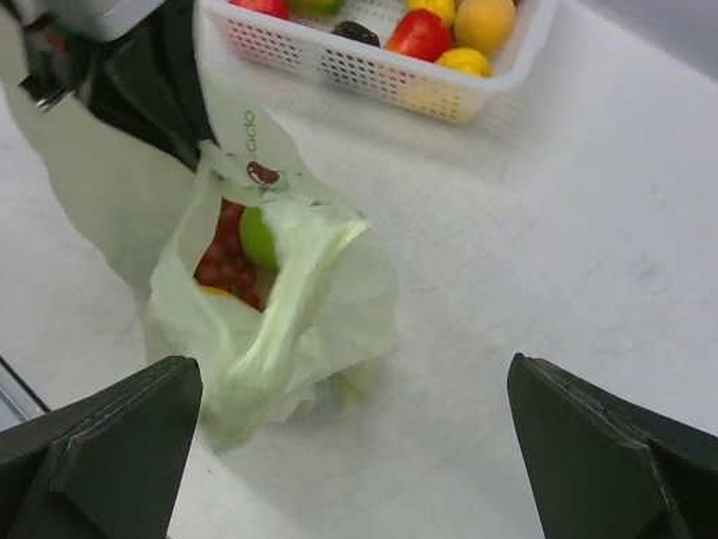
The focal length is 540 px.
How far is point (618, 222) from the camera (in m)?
0.523
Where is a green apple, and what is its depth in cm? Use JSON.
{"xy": [257, 241], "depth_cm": 45.6}
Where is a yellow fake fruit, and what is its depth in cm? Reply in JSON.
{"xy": [465, 59], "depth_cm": 50.8}
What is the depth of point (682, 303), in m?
0.494
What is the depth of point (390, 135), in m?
0.561
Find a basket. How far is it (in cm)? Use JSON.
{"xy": [299, 46], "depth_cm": 51.7}
